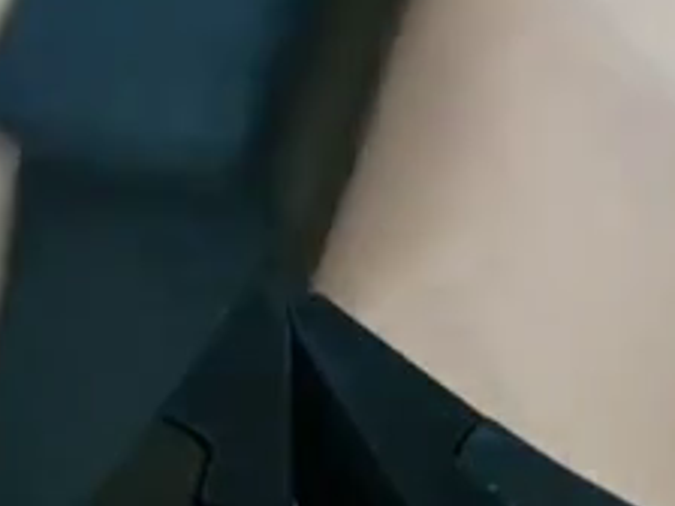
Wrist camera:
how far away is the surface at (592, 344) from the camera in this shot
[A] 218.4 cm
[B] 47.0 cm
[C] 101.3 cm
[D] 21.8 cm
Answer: D
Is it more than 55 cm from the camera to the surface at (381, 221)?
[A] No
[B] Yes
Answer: A
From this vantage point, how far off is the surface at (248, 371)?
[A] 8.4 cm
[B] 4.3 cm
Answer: A
